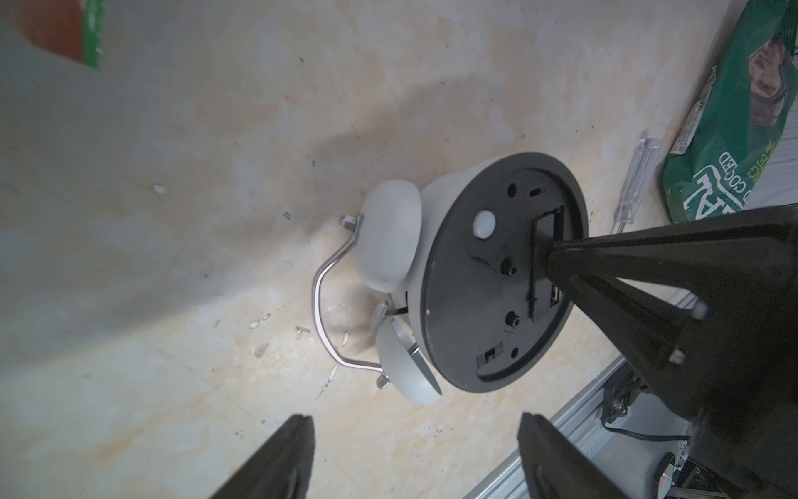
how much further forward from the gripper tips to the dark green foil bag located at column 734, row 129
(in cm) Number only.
23.7
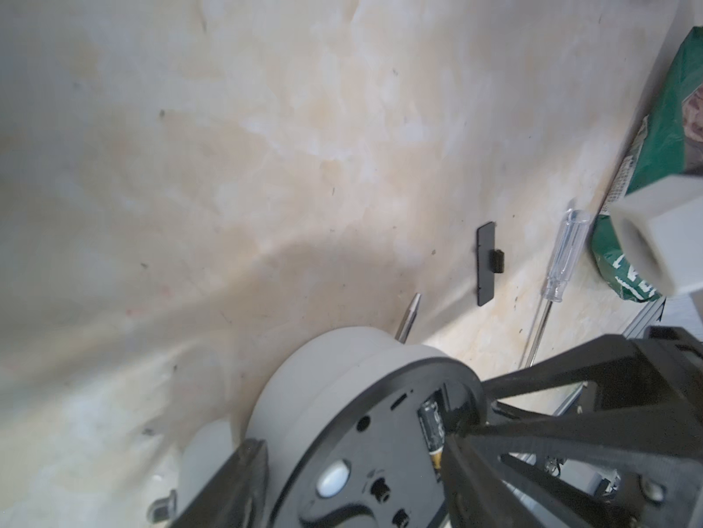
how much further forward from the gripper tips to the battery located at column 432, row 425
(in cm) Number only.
2.0
